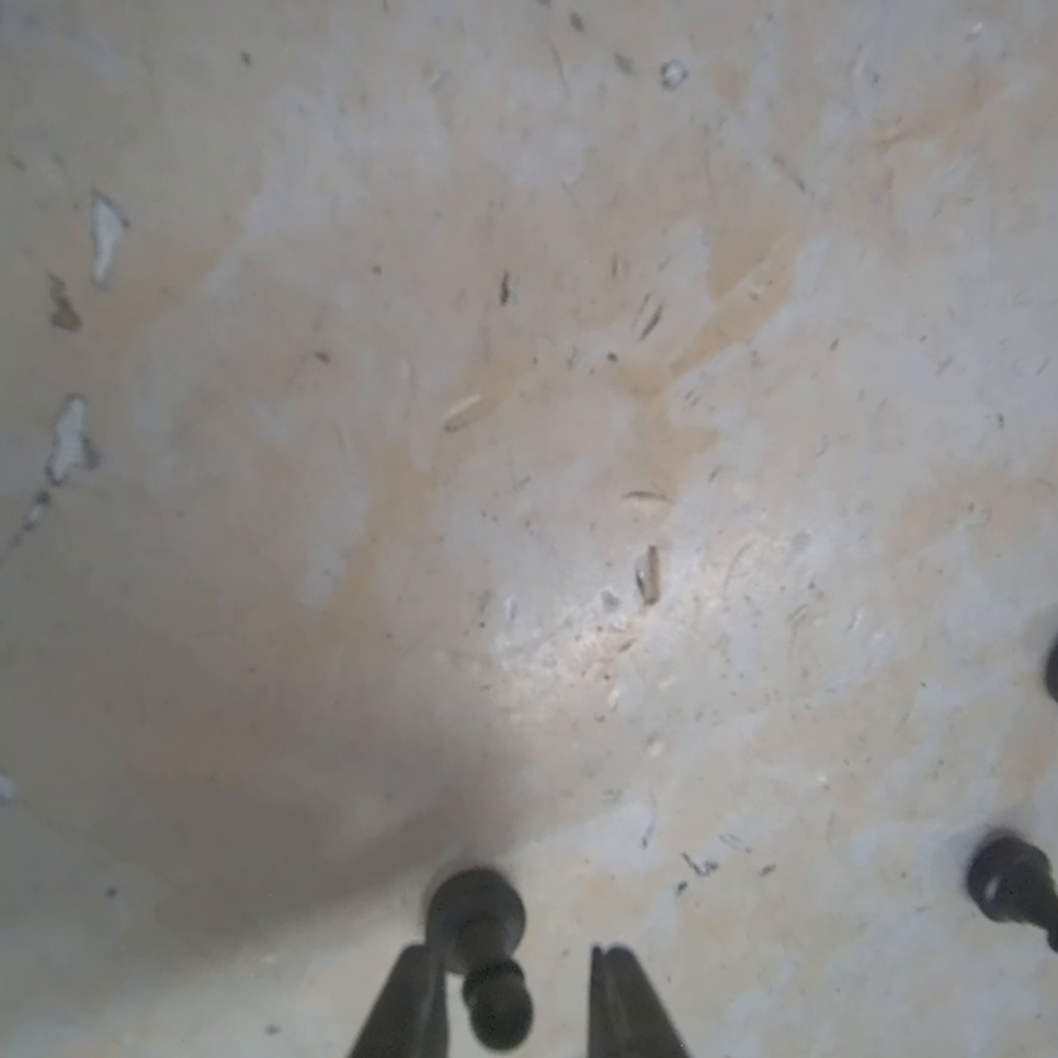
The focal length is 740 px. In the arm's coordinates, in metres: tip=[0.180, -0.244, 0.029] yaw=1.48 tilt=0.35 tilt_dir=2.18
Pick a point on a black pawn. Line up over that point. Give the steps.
Black pawn: pixel (478, 917)
Going straight down, the gripper lands at: (462, 884)
Offset right in the picture: about 0.001 m
Offset up in the picture: about -0.005 m
Picture right, in the arm's axes = (cos(yaw), sin(yaw)) = (cos(1.48), sin(1.48)) = (0.091, 0.996)
Picture up, in the arm's axes = (-sin(yaw), cos(yaw)) = (-0.996, 0.091)
Move = offset right * picture right + offset up * picture up = 0.001 * (0.091, 0.996) + (-0.005) * (-0.996, 0.091) = (0.005, 0.001) m
Target = tip + move = (0.180, -0.244) + (0.005, 0.001) = (0.185, -0.243) m
Distance to move = sqrt(0.005^2 + 0.001^2) = 0.005 m
Lined up to begin with (within 0.02 m)? 0.005 < 0.02, so yes
